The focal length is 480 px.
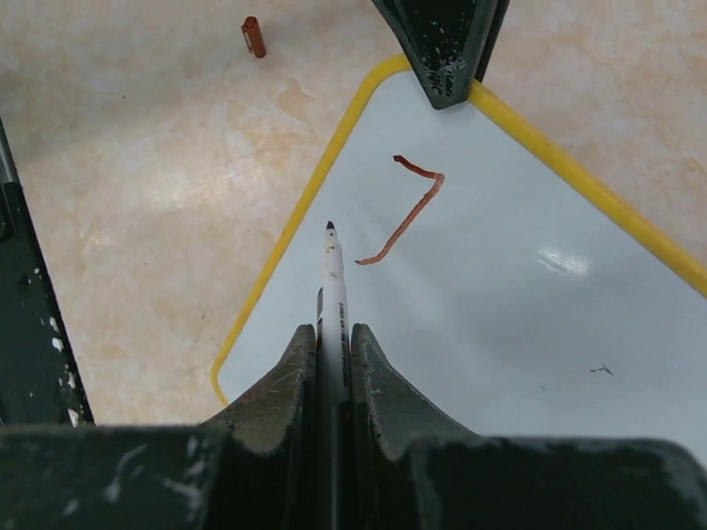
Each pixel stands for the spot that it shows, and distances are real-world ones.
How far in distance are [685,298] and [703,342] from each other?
20mm

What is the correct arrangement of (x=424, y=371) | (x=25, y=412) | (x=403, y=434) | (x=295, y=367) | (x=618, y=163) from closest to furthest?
(x=403, y=434)
(x=295, y=367)
(x=424, y=371)
(x=25, y=412)
(x=618, y=163)

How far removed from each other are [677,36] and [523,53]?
138 mm

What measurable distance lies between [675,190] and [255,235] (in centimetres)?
35.0

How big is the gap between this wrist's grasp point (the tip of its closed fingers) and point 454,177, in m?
0.073

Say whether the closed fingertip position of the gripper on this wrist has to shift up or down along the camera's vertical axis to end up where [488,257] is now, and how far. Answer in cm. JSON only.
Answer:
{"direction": "up", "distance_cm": 2.4}

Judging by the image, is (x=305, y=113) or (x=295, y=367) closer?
(x=295, y=367)

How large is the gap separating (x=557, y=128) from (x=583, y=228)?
0.923ft

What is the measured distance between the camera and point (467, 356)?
0.707ft

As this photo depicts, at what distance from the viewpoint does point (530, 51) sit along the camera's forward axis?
417mm

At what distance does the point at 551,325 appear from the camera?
0.612 ft

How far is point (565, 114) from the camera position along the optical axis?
0.406 m

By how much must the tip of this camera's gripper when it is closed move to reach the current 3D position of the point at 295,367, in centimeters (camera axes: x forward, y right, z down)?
(-4.6, -0.8, 0.0)

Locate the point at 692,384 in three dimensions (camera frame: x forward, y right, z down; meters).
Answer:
(0.172, 0.123, 0.044)

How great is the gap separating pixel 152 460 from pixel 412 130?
160 mm

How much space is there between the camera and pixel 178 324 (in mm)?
381

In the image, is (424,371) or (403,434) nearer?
(403,434)

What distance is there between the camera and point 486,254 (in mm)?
185

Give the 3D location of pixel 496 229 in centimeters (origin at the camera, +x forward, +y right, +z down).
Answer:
(17.8, 5.3, -1.3)

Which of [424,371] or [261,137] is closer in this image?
[424,371]

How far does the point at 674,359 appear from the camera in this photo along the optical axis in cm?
17.0

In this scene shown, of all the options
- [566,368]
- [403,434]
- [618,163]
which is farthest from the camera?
[618,163]

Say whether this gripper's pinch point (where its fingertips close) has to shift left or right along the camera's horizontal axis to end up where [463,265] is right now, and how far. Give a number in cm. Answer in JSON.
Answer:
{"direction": "right", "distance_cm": 4.9}

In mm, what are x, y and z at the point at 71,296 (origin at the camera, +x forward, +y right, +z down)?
(386, -230, 26)

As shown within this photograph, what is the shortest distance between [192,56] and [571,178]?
14.78 inches

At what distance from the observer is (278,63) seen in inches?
16.46

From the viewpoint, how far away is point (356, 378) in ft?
0.329
